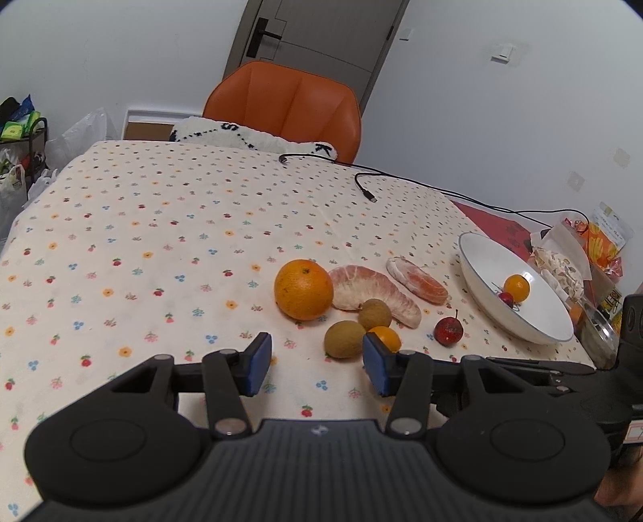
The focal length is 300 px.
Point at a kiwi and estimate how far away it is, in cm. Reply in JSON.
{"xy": [342, 339], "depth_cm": 18.5}
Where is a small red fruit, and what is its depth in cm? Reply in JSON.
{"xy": [449, 330], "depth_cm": 23.2}
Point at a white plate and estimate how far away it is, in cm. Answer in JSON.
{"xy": [541, 321], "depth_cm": 32.3}
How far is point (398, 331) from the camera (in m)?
0.234
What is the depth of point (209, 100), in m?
0.723
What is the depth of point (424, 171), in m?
1.286
